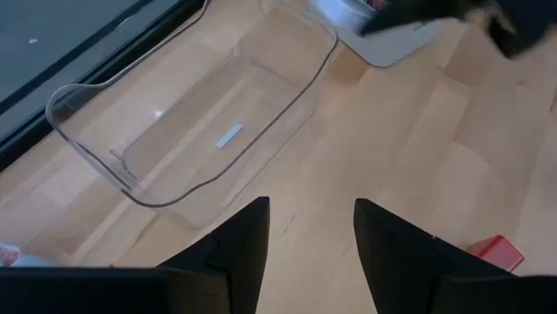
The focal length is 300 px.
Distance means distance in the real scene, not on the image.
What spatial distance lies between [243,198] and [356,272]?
0.465ft

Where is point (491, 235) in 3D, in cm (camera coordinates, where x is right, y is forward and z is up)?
(22.7, 31.1, -8.3)

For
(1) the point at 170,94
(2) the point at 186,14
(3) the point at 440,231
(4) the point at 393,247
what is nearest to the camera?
(4) the point at 393,247

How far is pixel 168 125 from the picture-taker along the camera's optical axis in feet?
1.26

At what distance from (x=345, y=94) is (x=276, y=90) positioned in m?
0.10

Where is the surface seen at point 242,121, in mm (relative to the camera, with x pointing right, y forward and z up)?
(-46, 387, 46)

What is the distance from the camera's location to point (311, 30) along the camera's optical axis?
468mm

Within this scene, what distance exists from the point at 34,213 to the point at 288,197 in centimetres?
28.2

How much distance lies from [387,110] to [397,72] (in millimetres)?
73

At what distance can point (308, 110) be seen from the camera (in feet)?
1.29

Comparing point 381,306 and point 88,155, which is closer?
point 381,306

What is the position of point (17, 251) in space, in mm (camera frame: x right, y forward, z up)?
(-230, 263, -83)

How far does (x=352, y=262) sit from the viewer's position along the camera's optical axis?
0.30m

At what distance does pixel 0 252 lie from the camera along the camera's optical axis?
25.6 cm

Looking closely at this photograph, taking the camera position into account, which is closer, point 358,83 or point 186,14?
point 358,83

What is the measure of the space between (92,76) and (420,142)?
1.451ft

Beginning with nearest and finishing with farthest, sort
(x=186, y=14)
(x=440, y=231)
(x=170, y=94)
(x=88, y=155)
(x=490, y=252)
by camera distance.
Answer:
1. (x=490, y=252)
2. (x=440, y=231)
3. (x=88, y=155)
4. (x=170, y=94)
5. (x=186, y=14)

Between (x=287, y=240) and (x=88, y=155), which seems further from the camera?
(x=88, y=155)

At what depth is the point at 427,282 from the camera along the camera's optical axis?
60mm

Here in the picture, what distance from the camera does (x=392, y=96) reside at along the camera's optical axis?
40.3cm

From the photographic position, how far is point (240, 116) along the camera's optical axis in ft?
1.28

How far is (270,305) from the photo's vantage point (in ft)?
0.93

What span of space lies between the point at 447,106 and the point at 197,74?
13.66 inches
